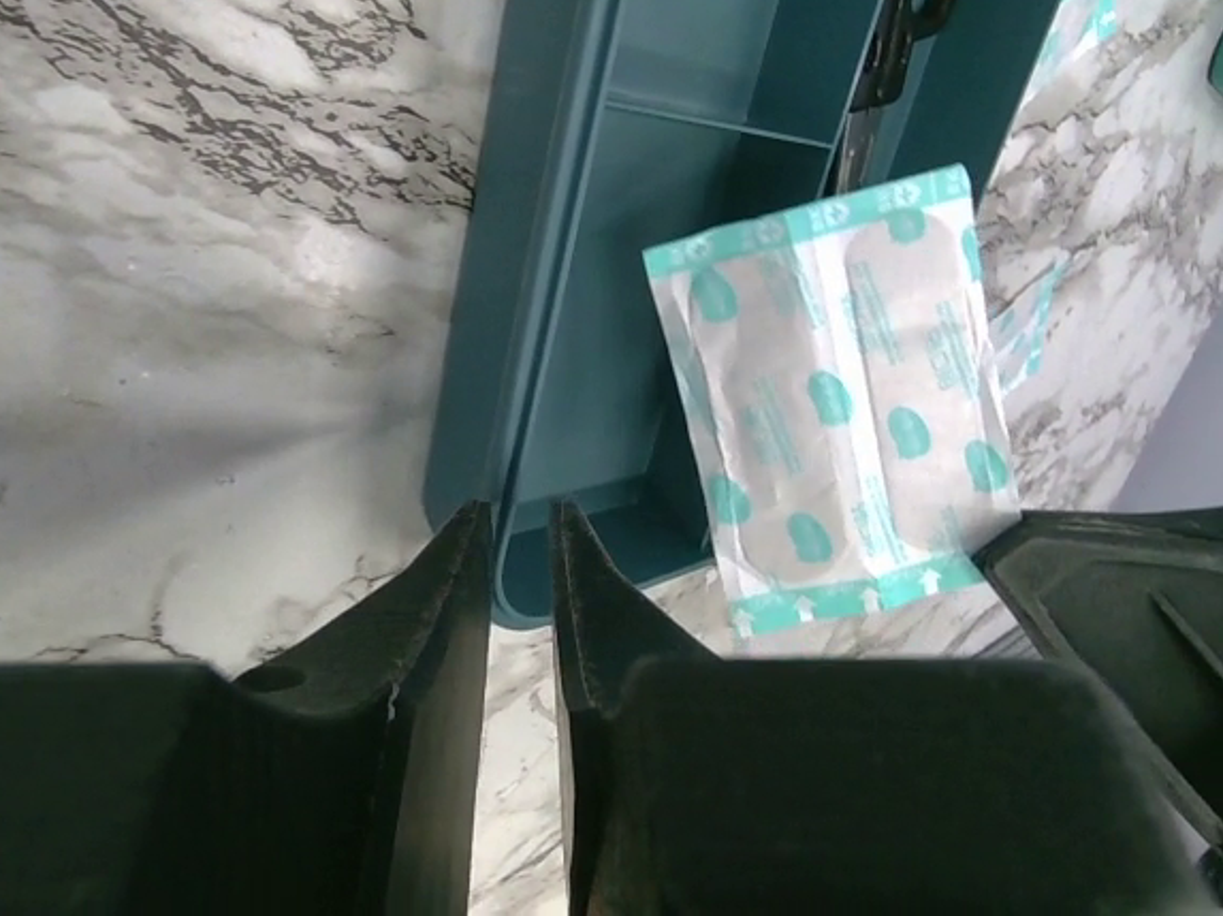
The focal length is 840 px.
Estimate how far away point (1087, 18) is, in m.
0.290
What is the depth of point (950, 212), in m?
0.161
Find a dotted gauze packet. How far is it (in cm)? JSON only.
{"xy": [824, 327], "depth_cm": 16.4}
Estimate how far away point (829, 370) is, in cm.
16.6
